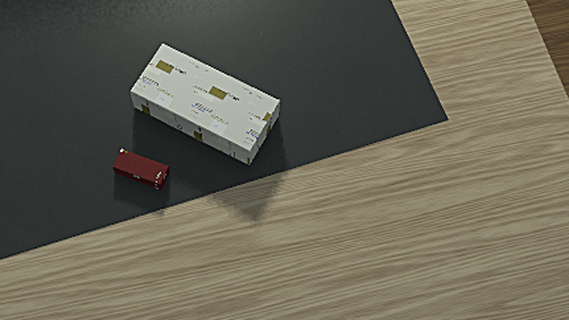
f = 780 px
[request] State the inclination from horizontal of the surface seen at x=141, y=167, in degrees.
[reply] 0 degrees
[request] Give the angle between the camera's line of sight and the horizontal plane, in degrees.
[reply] 66 degrees
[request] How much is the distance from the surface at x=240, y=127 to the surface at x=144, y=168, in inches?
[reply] 5 inches
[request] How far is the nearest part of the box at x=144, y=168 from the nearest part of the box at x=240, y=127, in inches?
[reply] 2 inches
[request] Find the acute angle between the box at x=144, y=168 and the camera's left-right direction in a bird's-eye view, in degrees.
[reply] 20 degrees
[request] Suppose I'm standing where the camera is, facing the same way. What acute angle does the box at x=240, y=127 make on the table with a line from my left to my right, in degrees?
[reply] 27 degrees
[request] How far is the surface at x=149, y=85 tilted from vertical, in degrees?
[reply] 90 degrees
